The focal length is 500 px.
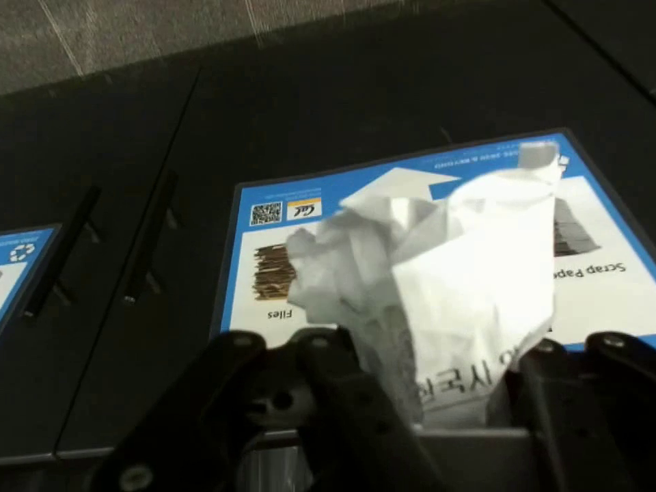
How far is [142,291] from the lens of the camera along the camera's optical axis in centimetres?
38.2

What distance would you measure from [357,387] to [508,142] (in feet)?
1.252

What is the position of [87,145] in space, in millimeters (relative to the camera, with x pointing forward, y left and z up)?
(594, 291, 122)

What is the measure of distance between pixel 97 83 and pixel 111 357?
0.557 m

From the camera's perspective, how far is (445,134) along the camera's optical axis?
46.0 centimetres

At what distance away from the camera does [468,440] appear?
3.76 inches

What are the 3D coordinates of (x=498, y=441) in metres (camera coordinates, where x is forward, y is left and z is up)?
(0.096, -0.032, -0.037)

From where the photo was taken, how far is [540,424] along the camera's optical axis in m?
0.092

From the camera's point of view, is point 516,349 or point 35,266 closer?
point 516,349

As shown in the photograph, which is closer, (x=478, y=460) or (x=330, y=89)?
(x=478, y=460)

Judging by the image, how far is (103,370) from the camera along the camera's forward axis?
13.16 inches

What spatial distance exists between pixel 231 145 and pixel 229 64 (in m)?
0.229

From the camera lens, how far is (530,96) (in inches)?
19.00

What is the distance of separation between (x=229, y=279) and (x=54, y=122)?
461mm

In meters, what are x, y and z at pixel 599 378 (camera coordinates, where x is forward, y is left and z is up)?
(0.119, -0.062, -0.031)

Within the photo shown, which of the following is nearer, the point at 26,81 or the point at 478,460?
the point at 478,460

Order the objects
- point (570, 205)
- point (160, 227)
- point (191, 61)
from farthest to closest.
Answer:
point (191, 61), point (160, 227), point (570, 205)

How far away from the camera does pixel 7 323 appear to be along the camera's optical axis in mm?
386

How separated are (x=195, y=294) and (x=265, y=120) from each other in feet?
0.825

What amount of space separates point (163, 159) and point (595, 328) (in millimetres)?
429

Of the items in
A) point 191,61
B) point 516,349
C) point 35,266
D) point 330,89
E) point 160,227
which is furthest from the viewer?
point 191,61

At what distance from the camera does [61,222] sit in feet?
1.560

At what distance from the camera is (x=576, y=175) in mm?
388
